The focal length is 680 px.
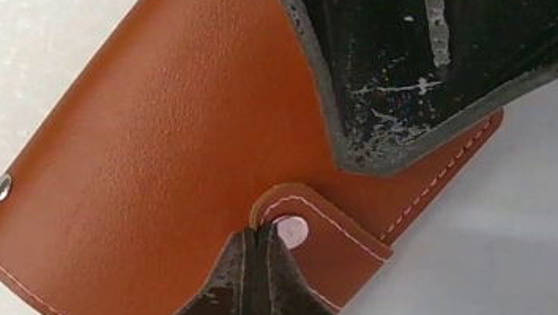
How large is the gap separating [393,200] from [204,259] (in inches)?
1.78

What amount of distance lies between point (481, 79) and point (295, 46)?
46mm

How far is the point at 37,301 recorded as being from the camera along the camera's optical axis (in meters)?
0.153

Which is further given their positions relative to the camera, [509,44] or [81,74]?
[81,74]

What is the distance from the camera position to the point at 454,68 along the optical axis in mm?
114

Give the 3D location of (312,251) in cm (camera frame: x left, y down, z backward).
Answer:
(-0.8, 2.1, -15.4)

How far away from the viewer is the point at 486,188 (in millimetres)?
176

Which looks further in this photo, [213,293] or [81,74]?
[81,74]

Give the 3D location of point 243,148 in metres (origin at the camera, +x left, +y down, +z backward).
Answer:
(0.008, -0.002, -0.151)

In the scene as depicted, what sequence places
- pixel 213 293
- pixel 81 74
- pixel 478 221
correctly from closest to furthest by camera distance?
pixel 213 293, pixel 81 74, pixel 478 221

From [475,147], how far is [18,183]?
0.339 ft

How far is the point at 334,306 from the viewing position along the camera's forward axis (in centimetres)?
15.8

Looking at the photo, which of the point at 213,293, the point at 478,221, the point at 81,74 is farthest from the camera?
the point at 478,221

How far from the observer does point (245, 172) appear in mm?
152

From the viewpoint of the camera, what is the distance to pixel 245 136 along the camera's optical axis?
0.150 m

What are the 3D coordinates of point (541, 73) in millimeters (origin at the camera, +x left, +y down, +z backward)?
(-40, -13, -104)

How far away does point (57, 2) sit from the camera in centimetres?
15.8

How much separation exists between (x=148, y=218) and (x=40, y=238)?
0.025 metres

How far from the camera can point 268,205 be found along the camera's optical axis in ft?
0.496

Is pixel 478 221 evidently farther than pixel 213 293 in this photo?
Yes

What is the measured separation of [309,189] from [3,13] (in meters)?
0.082

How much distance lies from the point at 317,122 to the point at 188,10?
3.7 centimetres

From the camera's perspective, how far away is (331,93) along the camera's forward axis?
0.127 metres
